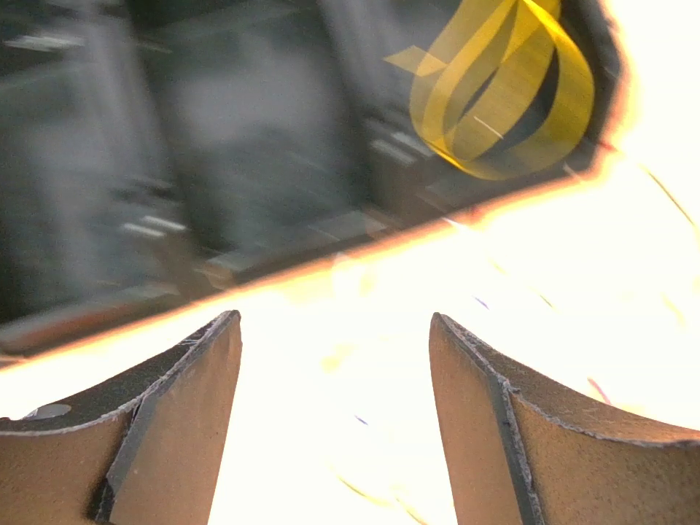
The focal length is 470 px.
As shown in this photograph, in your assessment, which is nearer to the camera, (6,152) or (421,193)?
(421,193)

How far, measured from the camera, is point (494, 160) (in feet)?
0.987

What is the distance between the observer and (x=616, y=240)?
0.310m

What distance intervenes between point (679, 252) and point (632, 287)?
4.0 centimetres

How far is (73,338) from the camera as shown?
0.254 m

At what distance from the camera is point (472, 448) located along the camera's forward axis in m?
0.102

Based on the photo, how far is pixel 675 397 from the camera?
0.308 metres

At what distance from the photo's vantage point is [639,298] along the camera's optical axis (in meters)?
0.309

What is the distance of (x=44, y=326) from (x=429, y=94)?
10.15 inches

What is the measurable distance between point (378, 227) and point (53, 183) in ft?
0.654

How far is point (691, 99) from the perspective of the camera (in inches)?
12.52

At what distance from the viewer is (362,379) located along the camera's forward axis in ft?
0.962

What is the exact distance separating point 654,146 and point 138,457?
353mm

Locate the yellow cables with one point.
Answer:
(504, 93)

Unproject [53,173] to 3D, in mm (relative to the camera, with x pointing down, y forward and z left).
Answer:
(-54, 282, 181)

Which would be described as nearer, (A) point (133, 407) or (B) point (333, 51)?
(A) point (133, 407)

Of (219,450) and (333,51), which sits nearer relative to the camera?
(219,450)

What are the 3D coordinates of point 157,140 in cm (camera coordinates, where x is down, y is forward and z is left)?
(-7.4, 28.5, 11.7)
